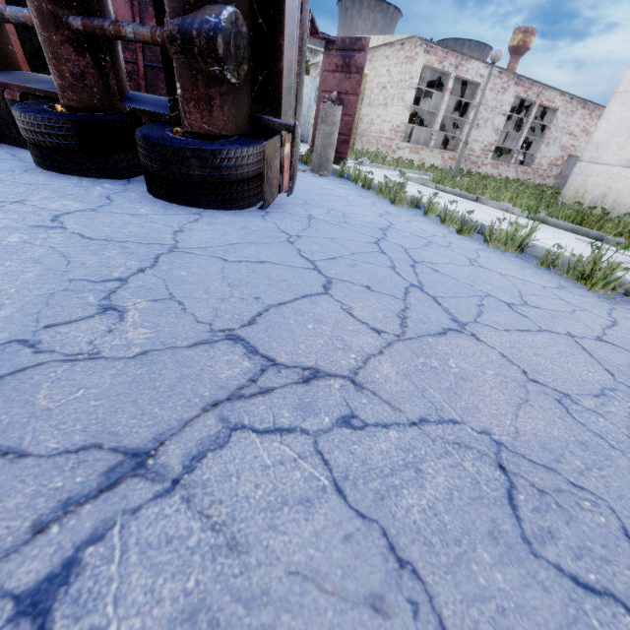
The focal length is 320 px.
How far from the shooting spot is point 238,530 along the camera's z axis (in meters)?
0.76

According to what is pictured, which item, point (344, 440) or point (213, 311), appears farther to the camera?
point (213, 311)

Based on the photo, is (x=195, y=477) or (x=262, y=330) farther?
(x=262, y=330)

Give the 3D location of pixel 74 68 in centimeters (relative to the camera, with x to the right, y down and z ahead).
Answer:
(-248, -254, 325)

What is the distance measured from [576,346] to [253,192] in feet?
10.1

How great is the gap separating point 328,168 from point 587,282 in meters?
5.91

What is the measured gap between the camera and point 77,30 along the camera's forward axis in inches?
119

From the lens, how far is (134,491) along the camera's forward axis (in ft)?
2.60

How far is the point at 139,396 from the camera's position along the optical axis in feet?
3.44

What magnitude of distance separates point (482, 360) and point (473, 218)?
4.82m

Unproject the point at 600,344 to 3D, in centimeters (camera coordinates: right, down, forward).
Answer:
(180, 18, 199)

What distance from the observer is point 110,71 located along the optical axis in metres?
3.33

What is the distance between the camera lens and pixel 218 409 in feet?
3.45

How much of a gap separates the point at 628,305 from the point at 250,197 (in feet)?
12.1

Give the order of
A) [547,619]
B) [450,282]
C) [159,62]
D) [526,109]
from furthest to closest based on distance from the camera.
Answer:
[526,109] → [159,62] → [450,282] → [547,619]

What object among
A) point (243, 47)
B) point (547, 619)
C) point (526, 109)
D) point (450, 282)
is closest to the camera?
point (547, 619)

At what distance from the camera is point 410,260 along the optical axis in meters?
2.84

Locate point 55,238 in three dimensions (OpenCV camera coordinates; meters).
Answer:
(-1.65, -0.48, 2.00)

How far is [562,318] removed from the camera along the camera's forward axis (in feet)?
7.37

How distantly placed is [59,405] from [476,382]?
5.20 feet

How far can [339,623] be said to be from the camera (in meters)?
0.64

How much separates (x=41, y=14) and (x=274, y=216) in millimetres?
2848
